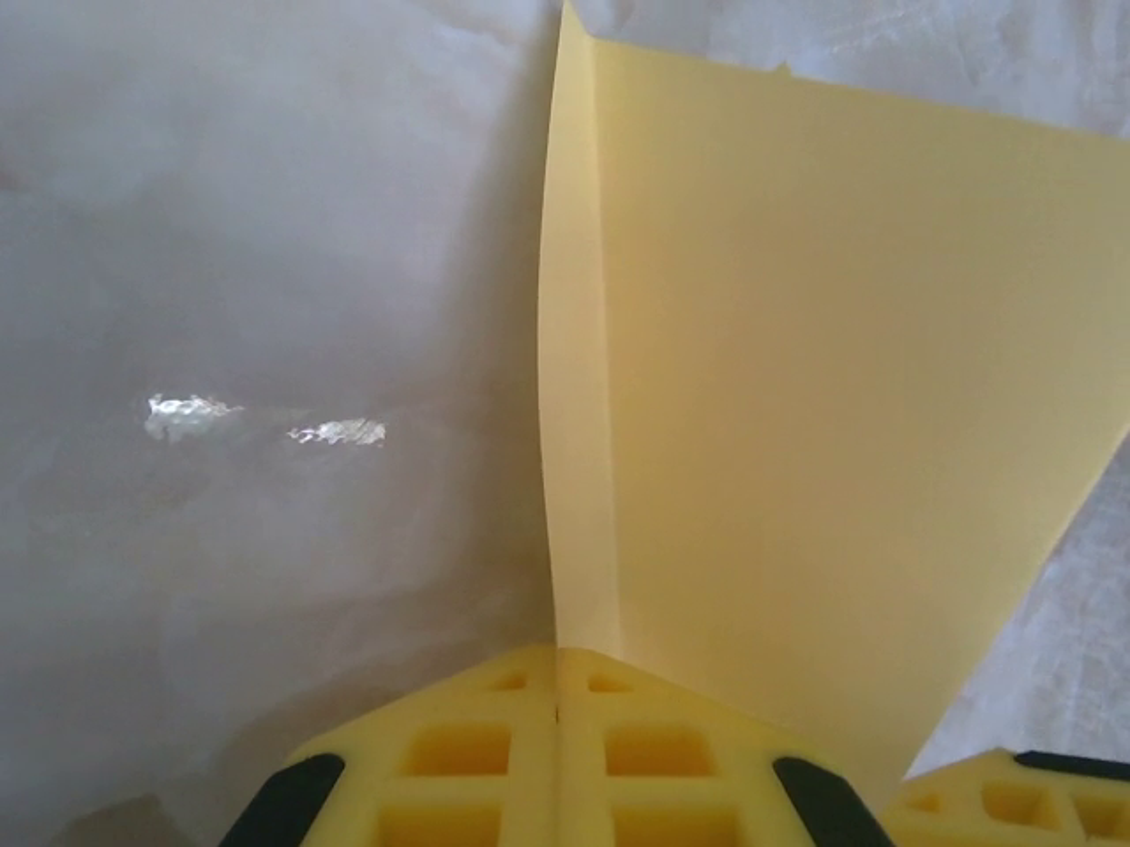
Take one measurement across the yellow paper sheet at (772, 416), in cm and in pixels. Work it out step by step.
Physical size ≈ 9.0 cm
Endpoints: (541, 361), (1085, 492)
Size in the image = √((1085 − 541)² + (492 − 361)²) = 560 px
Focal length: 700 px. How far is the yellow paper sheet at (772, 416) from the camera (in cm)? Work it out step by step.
Distance from the camera = focal length × physical size / size in the image = 700 × 9.0 / 560 = 11.2 cm
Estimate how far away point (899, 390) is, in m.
0.113
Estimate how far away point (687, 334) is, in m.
0.114
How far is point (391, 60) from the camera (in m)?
0.086
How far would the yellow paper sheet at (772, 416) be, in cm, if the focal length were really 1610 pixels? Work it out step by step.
Distance from the camera = focal length × physical size / size in the image = 1610 × 9.0 / 560 = 25.9 cm
